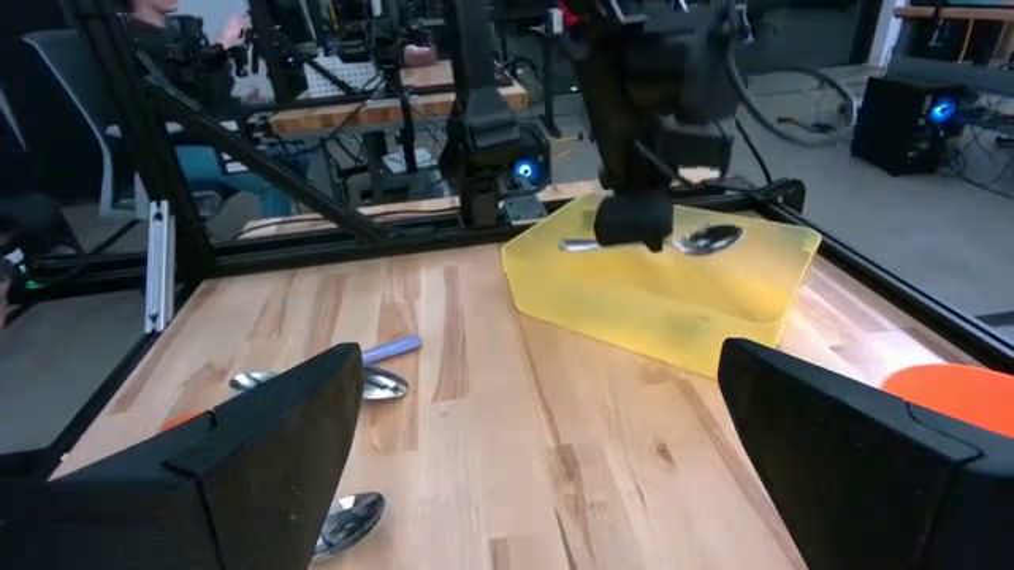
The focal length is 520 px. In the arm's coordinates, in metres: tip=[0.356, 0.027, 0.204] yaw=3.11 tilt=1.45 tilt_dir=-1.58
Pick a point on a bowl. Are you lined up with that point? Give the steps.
Bowl: at (964, 393)
Spot straight below the gripper: below the image
Gap right in the image: about 0.266 m
Gap up in the image: about 0.177 m
Image right, in the arm's axes = (cos(yaw), sin(yaw)) = (cos(3.11), sin(3.11)) = (-1.000, 0.032)
Image up, in the arm's axes = (-sin(yaw), cos(yaw)) = (-0.032, -1.000)
Move = gap right * image right + gap up * image up = 0.266 * (-1.000, 0.032) + 0.177 * (-0.032, -1.000) = (-0.272, -0.168) m
Target = tip + move = (0.356, 0.027) + (-0.272, -0.168) = (0.084, -0.141) m
Distance to move = sqrt((-0.272)^2 + (-0.168)^2) = 0.320 m
Lined up (within 0.02 m)? 0.320 >= 0.02, so no
